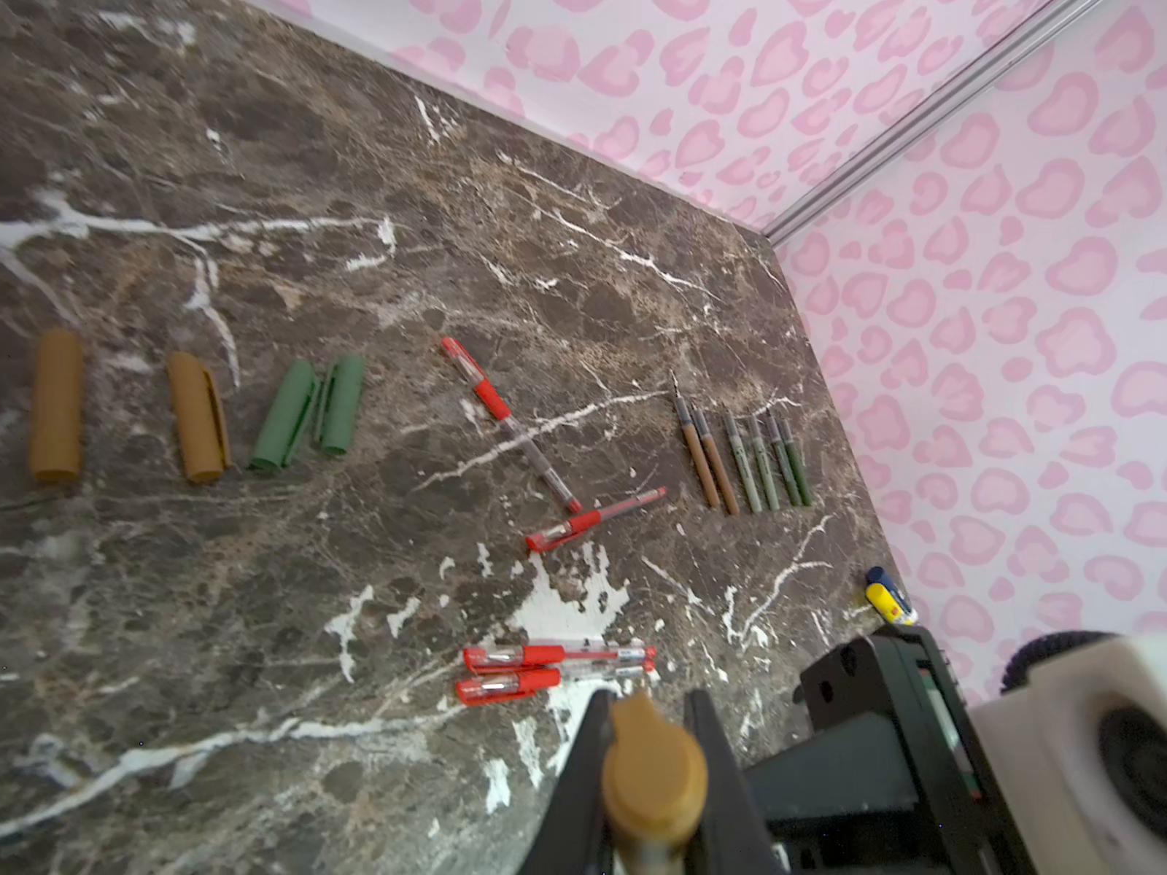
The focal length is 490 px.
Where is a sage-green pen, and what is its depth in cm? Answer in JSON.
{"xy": [735, 439], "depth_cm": 55.7}
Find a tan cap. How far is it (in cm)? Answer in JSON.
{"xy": [653, 770], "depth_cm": 6.1}
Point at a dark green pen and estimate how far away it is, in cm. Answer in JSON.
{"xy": [779, 448], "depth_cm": 62.8}
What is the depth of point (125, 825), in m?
0.182
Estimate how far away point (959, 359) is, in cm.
75.5
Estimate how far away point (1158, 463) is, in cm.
62.1
